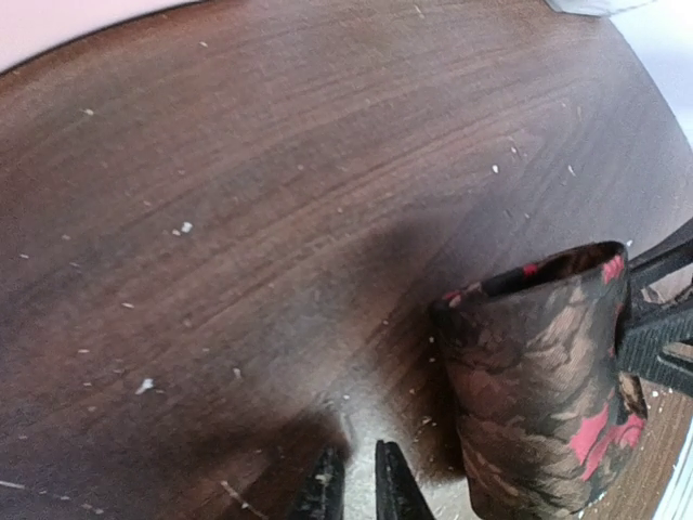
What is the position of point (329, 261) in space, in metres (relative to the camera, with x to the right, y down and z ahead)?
(-0.009, -0.003, 0.116)

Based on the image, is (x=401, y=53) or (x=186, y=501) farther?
(x=401, y=53)

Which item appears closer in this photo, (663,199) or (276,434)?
(276,434)

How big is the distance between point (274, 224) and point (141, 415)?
0.070 m

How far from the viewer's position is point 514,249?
0.483 feet

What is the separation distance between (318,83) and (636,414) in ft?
0.540

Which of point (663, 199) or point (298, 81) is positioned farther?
point (663, 199)

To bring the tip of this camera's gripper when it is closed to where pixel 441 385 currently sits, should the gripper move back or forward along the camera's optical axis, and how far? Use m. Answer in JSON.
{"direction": "forward", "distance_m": 0.027}

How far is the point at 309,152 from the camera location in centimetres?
12.1

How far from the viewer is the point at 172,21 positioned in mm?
112

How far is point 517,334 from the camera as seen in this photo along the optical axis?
77 millimetres

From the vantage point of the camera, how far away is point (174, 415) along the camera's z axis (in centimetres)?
8.8

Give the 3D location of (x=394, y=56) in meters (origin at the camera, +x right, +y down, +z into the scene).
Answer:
(0.017, -0.099, 0.148)

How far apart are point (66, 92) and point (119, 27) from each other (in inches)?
1.46

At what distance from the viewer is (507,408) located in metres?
0.083

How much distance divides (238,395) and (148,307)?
0.119 ft

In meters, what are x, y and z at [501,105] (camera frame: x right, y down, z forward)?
(0.077, -0.087, 0.169)

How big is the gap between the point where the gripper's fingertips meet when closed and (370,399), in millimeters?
21

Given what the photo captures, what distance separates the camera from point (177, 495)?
0.271 ft

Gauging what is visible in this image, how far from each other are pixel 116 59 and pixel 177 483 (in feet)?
0.483

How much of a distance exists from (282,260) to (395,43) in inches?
4.74

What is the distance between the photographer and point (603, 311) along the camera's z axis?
0.075m

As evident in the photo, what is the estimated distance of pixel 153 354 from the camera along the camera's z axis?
0.296ft

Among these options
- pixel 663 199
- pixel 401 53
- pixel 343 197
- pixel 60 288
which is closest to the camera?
pixel 60 288

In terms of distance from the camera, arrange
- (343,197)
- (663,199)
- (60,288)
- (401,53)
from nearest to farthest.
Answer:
(60,288) < (343,197) < (401,53) < (663,199)

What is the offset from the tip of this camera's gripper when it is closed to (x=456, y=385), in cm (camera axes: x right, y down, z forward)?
(2.8, -1.9, 0.5)

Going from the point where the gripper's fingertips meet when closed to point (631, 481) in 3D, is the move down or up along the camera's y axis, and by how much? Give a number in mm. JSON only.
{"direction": "down", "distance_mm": 78}
